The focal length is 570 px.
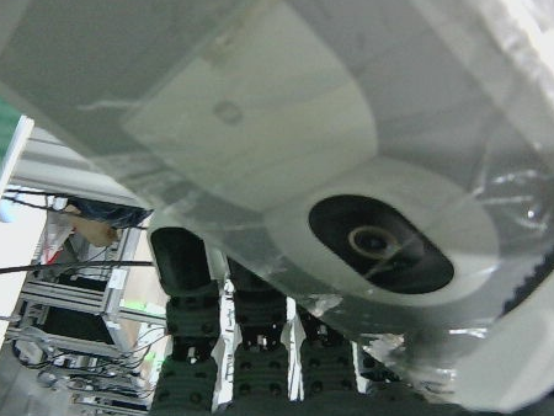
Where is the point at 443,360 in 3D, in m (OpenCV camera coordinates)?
(0.041, 0.037, 0.138)

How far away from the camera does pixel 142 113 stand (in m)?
0.100

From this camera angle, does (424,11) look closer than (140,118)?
Yes

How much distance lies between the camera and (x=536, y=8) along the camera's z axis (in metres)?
0.081

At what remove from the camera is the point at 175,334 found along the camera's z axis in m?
0.184

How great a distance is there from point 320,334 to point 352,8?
0.424ft

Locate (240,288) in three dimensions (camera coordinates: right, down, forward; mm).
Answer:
(-11, 25, 173)

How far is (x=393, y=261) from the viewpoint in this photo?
11.6 centimetres

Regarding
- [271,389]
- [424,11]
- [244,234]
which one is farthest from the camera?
[271,389]

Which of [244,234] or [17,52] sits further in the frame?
[244,234]

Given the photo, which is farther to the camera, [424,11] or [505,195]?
[505,195]

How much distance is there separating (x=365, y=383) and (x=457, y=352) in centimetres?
5.9

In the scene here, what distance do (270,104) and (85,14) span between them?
0.103ft

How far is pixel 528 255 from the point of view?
0.106 metres

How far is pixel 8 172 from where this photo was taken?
29.9 cm

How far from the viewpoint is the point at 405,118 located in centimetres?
8.8

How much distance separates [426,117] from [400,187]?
16mm

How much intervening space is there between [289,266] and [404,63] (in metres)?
0.059

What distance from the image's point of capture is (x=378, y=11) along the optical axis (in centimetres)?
7.6

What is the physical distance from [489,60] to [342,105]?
0.071 ft

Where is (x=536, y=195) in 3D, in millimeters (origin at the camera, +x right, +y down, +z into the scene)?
(43, -2, 95)

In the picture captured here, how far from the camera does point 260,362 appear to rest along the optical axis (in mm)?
183

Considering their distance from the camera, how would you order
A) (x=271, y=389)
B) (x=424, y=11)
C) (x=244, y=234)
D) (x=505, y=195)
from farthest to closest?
(x=271, y=389), (x=244, y=234), (x=505, y=195), (x=424, y=11)
